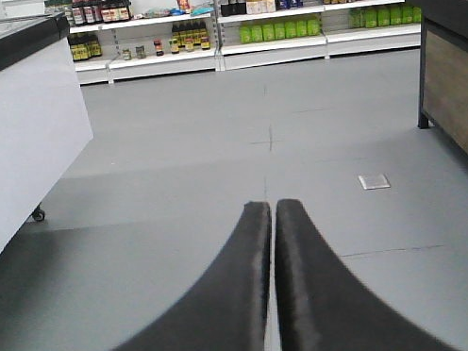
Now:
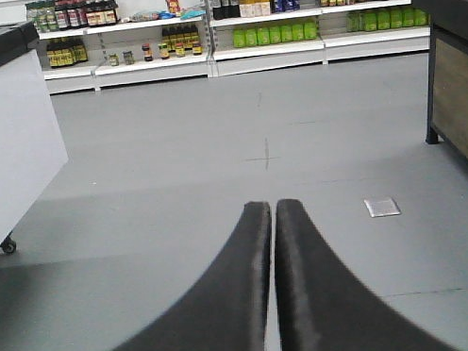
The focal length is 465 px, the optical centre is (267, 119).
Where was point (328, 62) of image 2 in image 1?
[330, 57]
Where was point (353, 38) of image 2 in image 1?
[354, 34]
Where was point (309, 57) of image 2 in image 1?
[312, 52]
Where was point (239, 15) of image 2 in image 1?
[245, 12]
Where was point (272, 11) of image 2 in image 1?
[277, 8]
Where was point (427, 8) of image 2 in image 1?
[419, 3]
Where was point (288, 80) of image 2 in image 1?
[291, 73]
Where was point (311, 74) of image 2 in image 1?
[314, 67]
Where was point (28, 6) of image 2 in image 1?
[47, 3]
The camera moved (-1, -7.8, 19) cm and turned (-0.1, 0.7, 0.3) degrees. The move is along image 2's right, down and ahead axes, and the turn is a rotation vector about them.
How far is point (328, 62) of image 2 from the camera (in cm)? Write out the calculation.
Match in image 1: (330, 57)
Lens distortion: small
Without the rotation = (330, 57) rotated by (0.1, -0.7, -0.3) degrees = (324, 56)
Disparity in y = 56 - 62 = -6 px, too small to triangulate
Depth ≈ 370.3 cm
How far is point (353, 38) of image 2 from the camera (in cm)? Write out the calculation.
Match in image 1: (354, 34)
Lens distortion: small
Without the rotation = (354, 34) rotated by (0.1, -0.7, -0.3) degrees = (348, 33)
Disparity in x = 348 - 353 = -5 px, too small to triangulate
Depth ≈ 370.0 cm
